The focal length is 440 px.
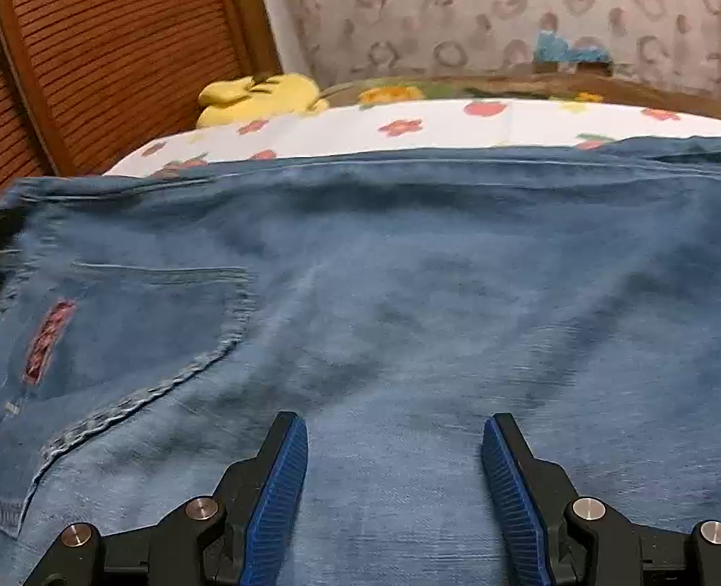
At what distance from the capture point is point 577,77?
132.2 centimetres

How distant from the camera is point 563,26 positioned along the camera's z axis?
5.753 ft

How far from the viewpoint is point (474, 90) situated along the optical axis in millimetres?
1314

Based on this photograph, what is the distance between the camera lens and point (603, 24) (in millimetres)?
1656

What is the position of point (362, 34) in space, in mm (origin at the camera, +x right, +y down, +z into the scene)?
(-5, -1365, 2183)

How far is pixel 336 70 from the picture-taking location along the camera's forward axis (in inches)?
93.33

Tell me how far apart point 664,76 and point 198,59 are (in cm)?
195.0

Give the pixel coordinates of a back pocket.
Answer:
(139,337)

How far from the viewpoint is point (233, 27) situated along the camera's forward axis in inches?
52.32

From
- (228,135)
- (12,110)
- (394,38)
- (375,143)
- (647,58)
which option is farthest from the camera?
(394,38)

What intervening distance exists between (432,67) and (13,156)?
1.97 metres

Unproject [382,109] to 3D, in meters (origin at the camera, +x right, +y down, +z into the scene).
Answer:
(0.020, -0.184, 0.438)

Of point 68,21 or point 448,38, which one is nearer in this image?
point 68,21

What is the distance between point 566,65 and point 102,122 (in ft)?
5.87

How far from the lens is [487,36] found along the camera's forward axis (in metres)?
1.94

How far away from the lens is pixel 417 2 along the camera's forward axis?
1963 millimetres

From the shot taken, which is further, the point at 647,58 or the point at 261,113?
the point at 647,58

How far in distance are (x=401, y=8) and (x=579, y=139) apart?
7.015 ft
